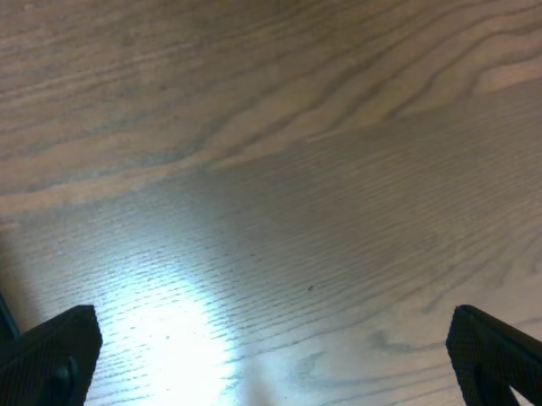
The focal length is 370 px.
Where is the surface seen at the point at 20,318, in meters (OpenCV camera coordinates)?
(-0.187, 0.087, 0.272)

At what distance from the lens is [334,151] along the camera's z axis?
28.8cm

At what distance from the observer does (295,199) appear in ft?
0.95

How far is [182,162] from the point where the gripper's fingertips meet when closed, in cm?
19.7

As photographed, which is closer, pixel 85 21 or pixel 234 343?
pixel 85 21

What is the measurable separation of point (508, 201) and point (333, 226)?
0.17m

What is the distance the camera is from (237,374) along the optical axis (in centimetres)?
31.2

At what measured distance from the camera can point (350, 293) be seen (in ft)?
1.04

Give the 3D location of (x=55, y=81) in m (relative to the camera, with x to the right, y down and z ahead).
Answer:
(-0.145, -0.082, 0.245)

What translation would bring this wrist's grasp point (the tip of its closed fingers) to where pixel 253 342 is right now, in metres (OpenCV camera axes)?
(-0.015, 0.083, 0.214)

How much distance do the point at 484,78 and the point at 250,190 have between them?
0.701ft

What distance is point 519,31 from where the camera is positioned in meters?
0.29

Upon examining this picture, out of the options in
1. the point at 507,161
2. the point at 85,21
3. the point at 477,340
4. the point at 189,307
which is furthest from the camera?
the point at 507,161

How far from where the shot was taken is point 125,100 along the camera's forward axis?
0.835 ft

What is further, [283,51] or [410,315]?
[410,315]

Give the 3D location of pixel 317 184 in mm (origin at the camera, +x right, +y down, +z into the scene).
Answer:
(37, -15, 291)

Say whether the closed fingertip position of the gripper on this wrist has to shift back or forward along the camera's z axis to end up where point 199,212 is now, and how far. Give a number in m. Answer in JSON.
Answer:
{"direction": "forward", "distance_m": 0.184}

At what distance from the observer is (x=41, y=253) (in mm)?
265

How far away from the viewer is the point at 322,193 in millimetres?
293

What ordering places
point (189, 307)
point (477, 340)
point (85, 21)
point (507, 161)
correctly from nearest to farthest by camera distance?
point (477, 340) → point (85, 21) → point (189, 307) → point (507, 161)

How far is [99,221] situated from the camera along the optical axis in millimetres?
268

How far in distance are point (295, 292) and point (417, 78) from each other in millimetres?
199

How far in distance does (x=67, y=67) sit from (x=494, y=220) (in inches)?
14.31

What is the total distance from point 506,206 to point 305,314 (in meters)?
0.20

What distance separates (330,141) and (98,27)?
18.1cm

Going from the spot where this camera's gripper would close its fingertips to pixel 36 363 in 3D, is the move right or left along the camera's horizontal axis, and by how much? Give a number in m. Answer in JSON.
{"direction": "left", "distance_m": 0.046}

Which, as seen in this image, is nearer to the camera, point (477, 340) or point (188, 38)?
point (477, 340)
